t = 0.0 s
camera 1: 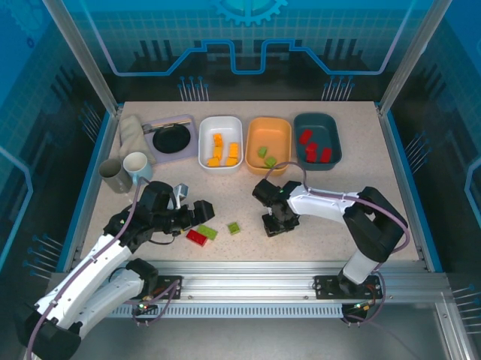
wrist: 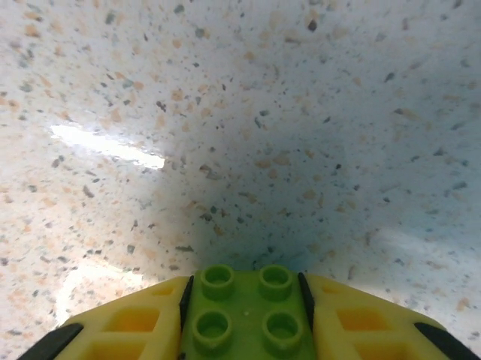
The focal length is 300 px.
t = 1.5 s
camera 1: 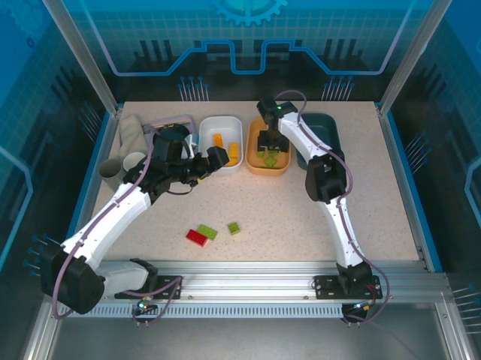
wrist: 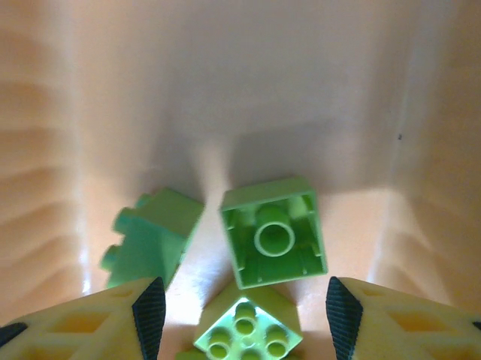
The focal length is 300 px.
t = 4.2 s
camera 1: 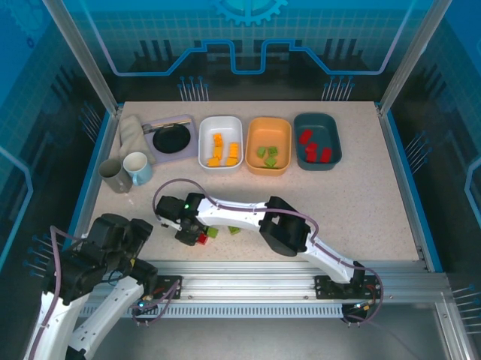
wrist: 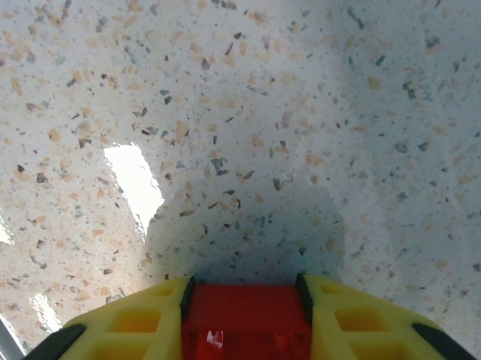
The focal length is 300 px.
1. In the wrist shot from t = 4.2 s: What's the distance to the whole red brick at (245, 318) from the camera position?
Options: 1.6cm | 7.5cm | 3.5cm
7.5cm
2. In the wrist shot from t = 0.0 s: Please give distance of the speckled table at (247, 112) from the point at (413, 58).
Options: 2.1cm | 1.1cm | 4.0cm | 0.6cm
4.0cm
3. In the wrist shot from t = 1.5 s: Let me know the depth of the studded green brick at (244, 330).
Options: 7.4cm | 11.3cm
11.3cm
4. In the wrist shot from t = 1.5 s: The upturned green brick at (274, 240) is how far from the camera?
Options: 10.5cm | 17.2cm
10.5cm
